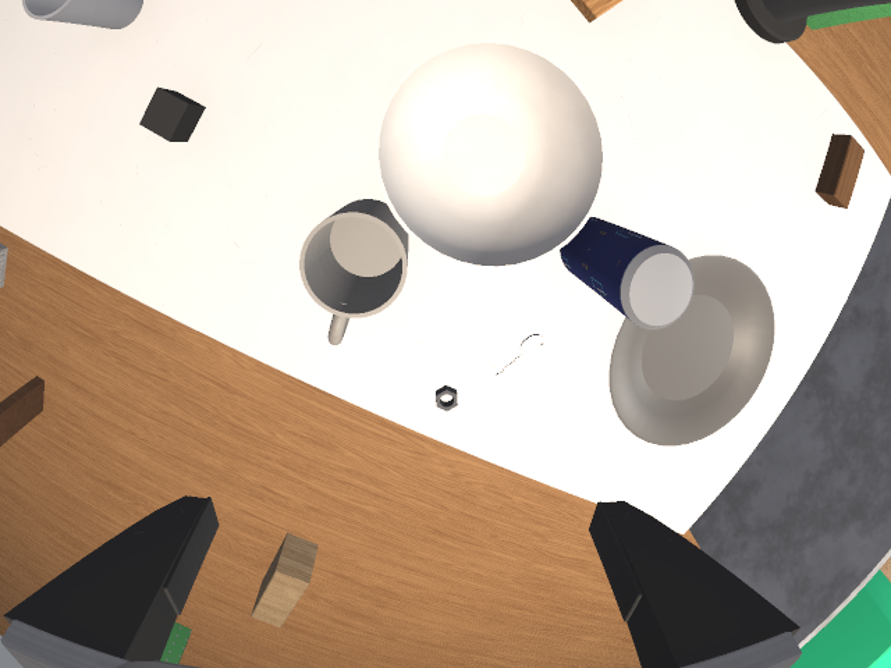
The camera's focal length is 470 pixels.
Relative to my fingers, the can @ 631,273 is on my right.
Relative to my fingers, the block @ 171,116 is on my left.
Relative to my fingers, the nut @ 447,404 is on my right.
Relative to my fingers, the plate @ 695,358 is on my right.
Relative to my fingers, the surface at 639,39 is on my right.
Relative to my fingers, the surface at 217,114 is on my left.
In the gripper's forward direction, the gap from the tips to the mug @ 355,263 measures 0.304 m.
